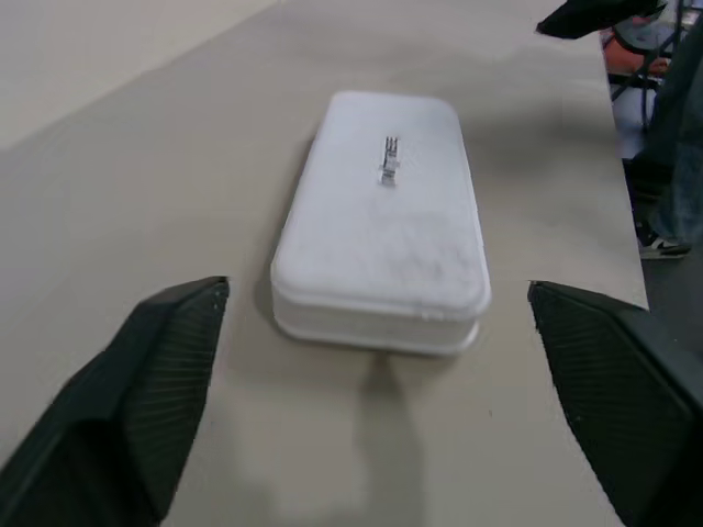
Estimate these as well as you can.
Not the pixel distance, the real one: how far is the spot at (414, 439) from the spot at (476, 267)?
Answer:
The spot at (414, 439) and the spot at (476, 267) sit about 2.7 inches from each other.
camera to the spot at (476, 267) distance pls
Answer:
The distance between the lens and the spot at (476, 267) is 6.6 inches.
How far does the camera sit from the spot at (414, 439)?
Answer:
Along the camera's viewing axis, the spot at (414, 439) is 5.8 inches out.
